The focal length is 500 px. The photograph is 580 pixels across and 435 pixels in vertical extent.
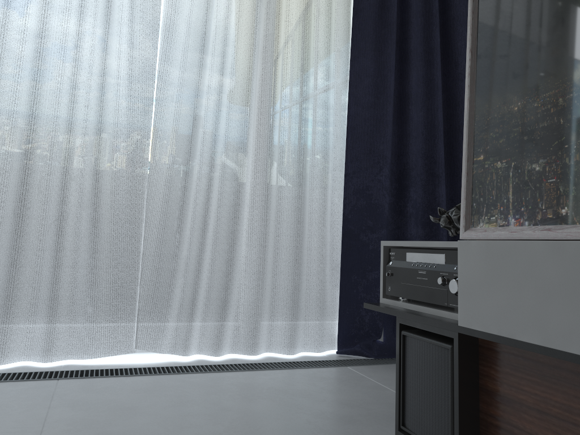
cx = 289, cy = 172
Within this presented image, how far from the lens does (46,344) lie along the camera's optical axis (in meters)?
1.85

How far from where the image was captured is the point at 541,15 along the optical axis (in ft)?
3.32

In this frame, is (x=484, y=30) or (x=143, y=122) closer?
(x=484, y=30)

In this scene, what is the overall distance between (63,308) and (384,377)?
125 cm

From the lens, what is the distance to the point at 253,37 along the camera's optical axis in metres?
2.27

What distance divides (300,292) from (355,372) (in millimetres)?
419

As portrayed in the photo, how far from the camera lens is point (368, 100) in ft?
8.12

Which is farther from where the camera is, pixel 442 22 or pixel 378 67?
pixel 442 22

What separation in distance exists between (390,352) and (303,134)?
42.5 inches

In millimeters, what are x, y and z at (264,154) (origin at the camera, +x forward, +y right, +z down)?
(2260, -114, -84)

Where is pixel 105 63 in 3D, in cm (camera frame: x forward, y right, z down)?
(202, -74, -44)

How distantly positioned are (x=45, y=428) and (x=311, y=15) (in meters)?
1.93

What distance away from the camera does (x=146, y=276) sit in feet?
6.64

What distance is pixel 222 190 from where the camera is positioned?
7.24 feet

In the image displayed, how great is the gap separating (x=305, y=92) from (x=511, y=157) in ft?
4.55

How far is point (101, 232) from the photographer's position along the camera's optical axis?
196 centimetres

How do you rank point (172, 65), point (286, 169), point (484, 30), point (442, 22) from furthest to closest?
1. point (442, 22)
2. point (286, 169)
3. point (172, 65)
4. point (484, 30)

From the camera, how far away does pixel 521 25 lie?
1.06 metres

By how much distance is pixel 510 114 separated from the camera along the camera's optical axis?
1.05m

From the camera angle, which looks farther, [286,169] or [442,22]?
[442,22]

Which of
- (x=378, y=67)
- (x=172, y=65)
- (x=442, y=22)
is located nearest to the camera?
(x=172, y=65)

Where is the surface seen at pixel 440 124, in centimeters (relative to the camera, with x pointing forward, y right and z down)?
(254, 77, -25)

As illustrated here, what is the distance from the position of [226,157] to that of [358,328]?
3.26 ft
